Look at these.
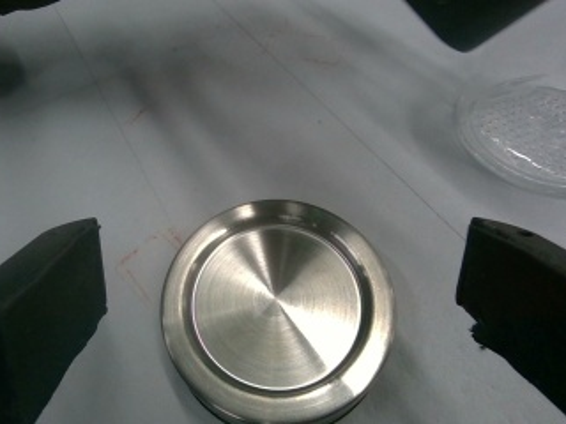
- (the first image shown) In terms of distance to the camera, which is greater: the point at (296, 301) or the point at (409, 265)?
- The point at (409, 265)
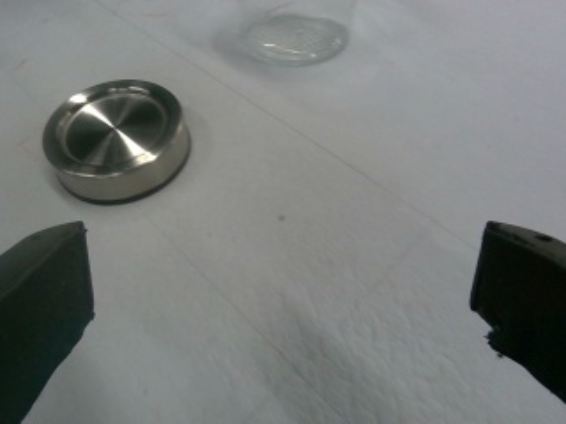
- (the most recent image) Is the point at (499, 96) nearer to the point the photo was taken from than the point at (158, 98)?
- No
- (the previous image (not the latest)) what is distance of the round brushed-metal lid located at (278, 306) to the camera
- Approx. 118 millimeters
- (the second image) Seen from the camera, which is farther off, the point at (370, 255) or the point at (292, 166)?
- The point at (292, 166)
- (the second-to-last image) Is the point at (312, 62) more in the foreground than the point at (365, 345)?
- No
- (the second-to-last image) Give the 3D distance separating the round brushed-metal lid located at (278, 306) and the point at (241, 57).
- Approx. 152 millimeters
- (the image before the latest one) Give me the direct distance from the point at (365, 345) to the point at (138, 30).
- Approx. 224 millimeters
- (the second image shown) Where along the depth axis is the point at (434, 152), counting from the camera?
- Approx. 208 millimeters
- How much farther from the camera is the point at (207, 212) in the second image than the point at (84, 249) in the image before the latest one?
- 104 millimeters
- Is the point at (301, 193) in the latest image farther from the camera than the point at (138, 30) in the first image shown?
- No
